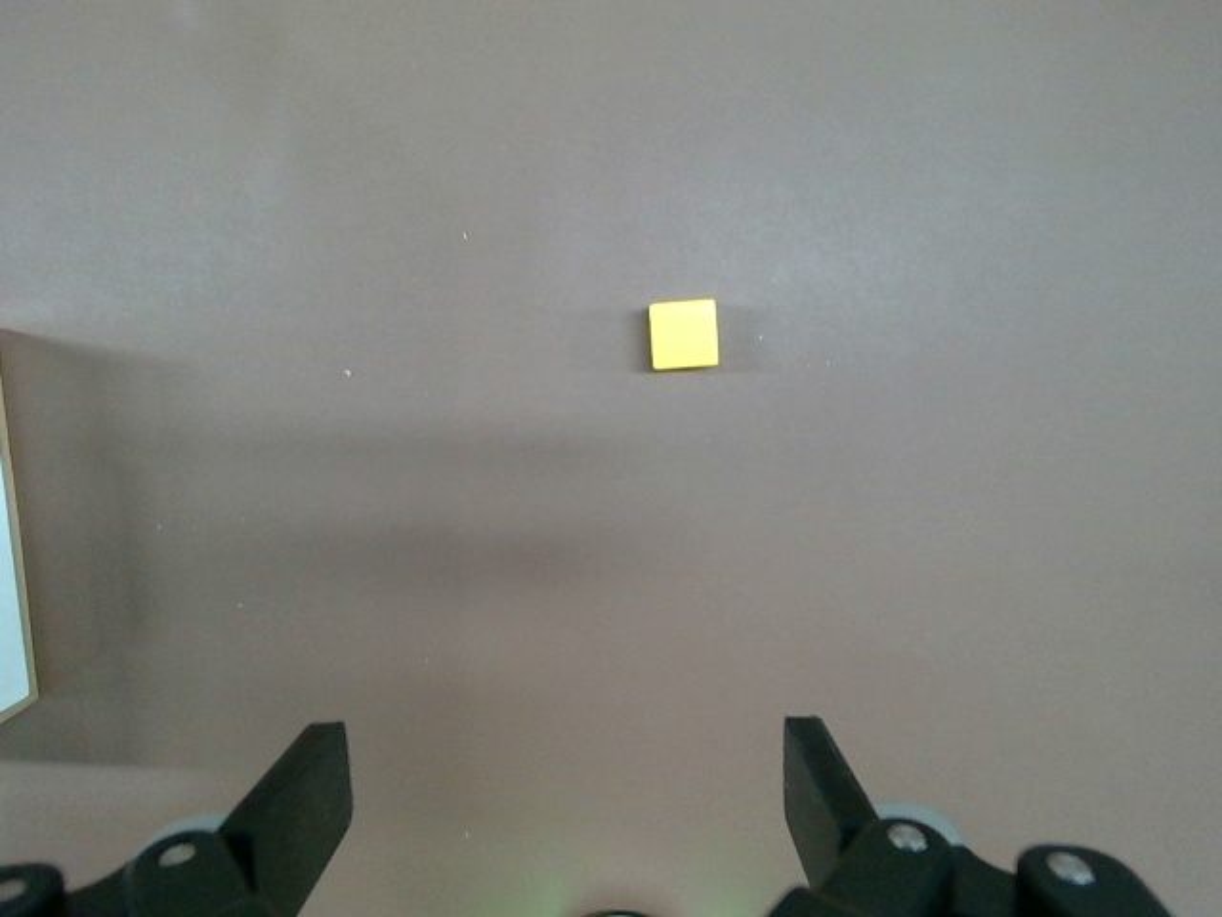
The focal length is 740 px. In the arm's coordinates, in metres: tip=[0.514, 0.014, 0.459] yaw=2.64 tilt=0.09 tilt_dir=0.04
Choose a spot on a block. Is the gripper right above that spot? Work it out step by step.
Block: at (686, 333)
Going straight down, the gripper lands at: (641, 442)
Error right in the image ≈ 0.036 m
Error up in the image ≈ 0.090 m
Image right, in the arm's axes = (cos(yaw), sin(yaw)) = (cos(2.64), sin(2.64)) = (-0.877, 0.481)
Image up, in the arm's axes = (-sin(yaw), cos(yaw)) = (-0.481, -0.877)
Move = error right × image right + error up × image up = 0.036 × (-0.877, 0.481) + 0.090 × (-0.481, -0.877) = (-0.075, -0.062) m
Target = tip + move = (0.514, 0.014) + (-0.075, -0.062) = (0.439, -0.048) m
Distance to move = √((-0.075)² + (-0.062)²) = 0.097 m
Lined up (within 0.02 m)? 0.097 ≥ 0.02, so no
